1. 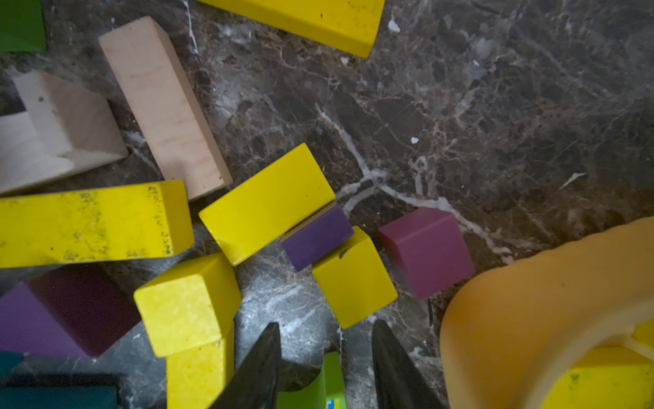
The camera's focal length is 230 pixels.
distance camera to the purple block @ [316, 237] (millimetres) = 100
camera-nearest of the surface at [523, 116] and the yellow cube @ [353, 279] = yellow cube @ [353, 279]
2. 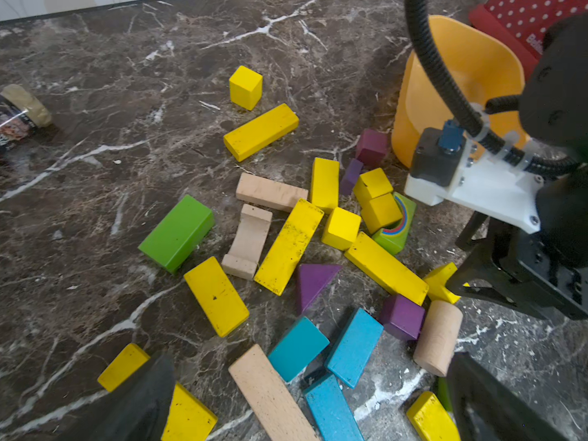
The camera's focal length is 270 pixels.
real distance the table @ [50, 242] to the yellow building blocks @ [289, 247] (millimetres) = 213
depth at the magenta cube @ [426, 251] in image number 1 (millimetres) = 104
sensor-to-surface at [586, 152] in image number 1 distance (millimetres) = 137
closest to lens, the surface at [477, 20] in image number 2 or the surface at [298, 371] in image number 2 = surface at [298, 371] in image number 2
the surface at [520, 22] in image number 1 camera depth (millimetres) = 127
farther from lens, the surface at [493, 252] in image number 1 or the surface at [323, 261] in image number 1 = surface at [493, 252] in image number 1
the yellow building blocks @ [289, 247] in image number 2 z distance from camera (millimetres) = 270
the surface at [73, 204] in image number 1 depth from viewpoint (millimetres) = 96
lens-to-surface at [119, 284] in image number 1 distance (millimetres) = 124
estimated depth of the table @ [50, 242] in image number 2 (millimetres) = 261
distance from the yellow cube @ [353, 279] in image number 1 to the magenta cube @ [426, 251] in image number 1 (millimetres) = 35
